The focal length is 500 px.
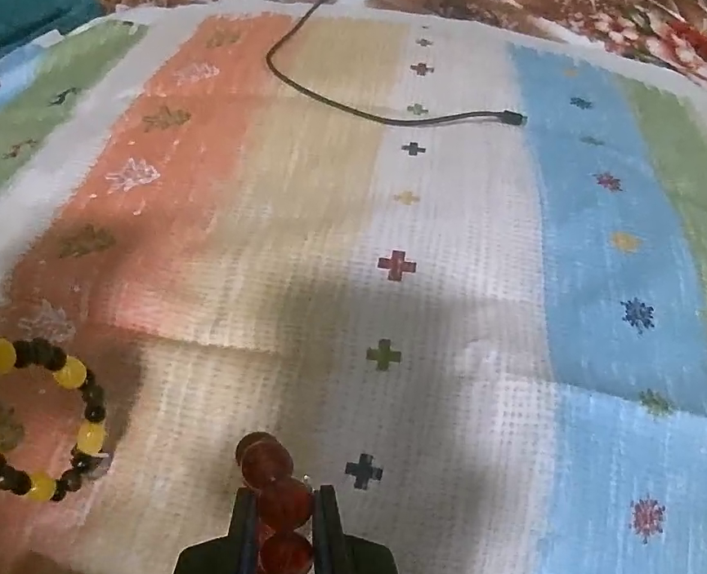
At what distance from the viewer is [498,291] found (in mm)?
262

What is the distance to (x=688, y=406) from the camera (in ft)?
0.72

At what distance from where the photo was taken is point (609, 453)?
205 millimetres

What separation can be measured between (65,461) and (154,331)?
0.08m

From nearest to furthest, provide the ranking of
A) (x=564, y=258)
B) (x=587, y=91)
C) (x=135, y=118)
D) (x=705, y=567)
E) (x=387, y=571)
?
(x=387, y=571)
(x=705, y=567)
(x=564, y=258)
(x=135, y=118)
(x=587, y=91)

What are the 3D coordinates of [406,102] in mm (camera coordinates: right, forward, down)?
(44, 375, -145)

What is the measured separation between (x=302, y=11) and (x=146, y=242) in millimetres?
354

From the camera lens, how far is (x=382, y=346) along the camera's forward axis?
0.24 metres

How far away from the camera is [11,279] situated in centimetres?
26.4

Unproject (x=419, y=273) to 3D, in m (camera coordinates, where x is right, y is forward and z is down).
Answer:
(0.035, 0.268, -0.008)

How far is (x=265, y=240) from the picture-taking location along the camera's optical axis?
28.3 centimetres

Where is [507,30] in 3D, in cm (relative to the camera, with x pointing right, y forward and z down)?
(17.3, 48.8, -28.9)

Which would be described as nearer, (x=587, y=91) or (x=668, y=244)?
(x=668, y=244)

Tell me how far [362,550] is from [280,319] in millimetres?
169

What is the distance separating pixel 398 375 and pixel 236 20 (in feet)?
1.43

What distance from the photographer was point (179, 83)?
0.40 m

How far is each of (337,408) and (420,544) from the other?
0.234ft

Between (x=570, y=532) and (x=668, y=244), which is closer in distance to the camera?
(x=570, y=532)

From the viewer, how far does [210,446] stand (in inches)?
8.27

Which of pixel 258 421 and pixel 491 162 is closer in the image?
pixel 258 421

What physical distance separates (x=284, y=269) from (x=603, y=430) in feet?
0.60

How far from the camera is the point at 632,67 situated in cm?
47.0

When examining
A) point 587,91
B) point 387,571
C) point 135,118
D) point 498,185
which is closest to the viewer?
point 387,571
